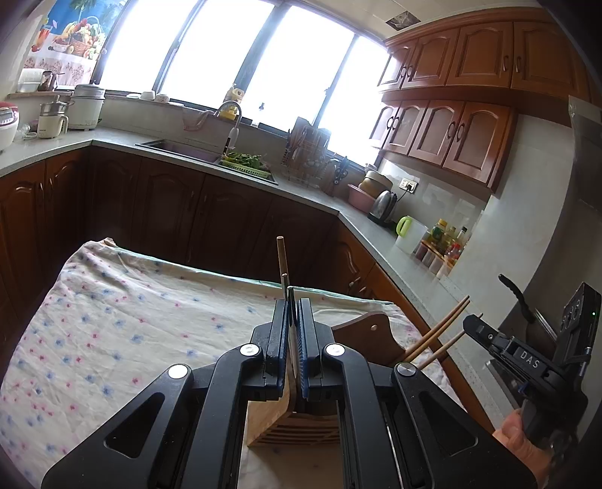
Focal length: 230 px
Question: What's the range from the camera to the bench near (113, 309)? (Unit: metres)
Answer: That's 0.260 metres.

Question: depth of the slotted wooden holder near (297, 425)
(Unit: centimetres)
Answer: 15.1 centimetres.

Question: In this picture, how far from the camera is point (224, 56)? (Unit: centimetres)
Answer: That's 128.8 centimetres.

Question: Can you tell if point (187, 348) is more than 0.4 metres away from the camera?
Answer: no

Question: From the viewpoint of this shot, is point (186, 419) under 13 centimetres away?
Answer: yes

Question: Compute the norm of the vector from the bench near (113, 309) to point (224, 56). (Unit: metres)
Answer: Best guess: 1.881 metres.

